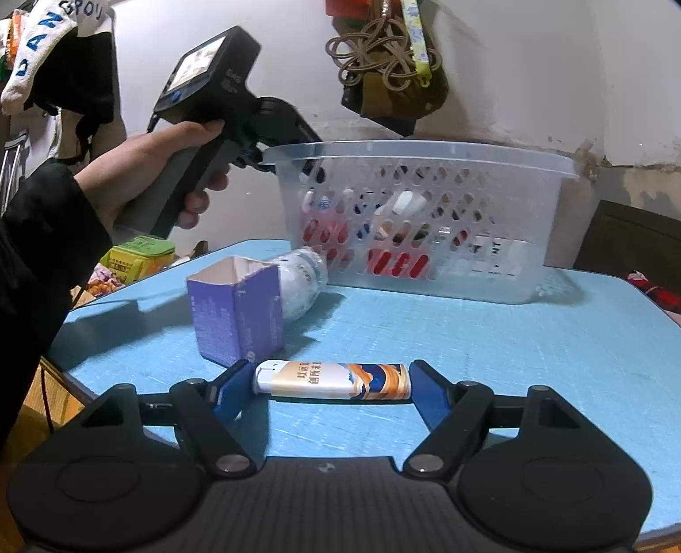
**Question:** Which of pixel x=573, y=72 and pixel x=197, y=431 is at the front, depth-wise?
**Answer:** pixel x=197, y=431

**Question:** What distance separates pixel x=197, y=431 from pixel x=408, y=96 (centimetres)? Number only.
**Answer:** 84.8

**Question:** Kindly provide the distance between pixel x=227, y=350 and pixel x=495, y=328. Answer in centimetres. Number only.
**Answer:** 18.1

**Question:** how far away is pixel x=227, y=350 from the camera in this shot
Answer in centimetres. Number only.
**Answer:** 16.4

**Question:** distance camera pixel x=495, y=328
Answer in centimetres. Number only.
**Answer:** 22.0

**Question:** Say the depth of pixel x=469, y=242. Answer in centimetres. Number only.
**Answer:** 25.4

